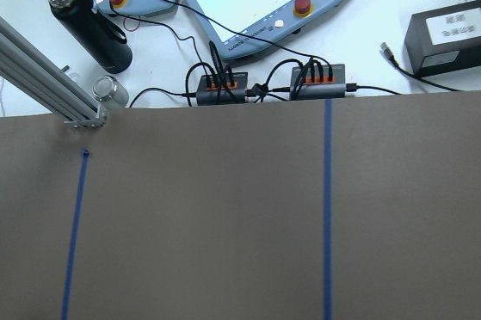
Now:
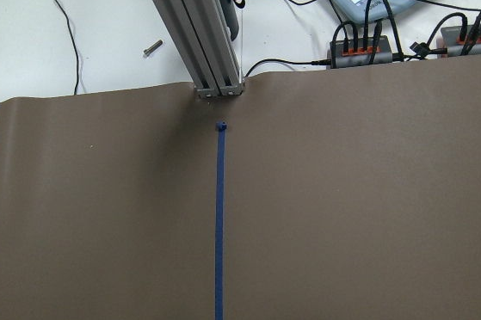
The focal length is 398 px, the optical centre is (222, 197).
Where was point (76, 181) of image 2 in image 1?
out of view
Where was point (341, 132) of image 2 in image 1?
[176, 164]
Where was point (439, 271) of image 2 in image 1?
[231, 285]
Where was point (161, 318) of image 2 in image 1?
[21, 314]
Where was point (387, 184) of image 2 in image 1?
[205, 210]
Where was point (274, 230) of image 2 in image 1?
[115, 245]
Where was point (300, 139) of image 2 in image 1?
[145, 168]
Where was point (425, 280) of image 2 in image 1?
[220, 292]
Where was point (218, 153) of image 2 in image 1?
[81, 176]
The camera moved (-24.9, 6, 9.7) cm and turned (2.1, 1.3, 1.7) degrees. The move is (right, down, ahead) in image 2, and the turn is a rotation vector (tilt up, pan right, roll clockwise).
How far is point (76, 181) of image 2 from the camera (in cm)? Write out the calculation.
Match in image 1: out of view, so can't triangulate
Depth ≈ 60.7 cm
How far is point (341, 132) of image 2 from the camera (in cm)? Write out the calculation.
Match in image 1: (176, 164)
Lens distortion: small
Without the rotation = (176, 164) rotated by (-2.1, -1.3, -1.7) degrees = (166, 180)
Disparity in x = 166 − 341 = -175 px
Pixels from centre = 166 − 222 = -56 px
Depth = (focal length × move right − pixels from centre × move ahead) ÷ disparity = (398 × (-24.9) − (-56) × 9.7) ÷ (-175) = (-9910.2 − (-543.2)) ÷ (-175) = -9367 ÷ (-175) = 53.5 cm
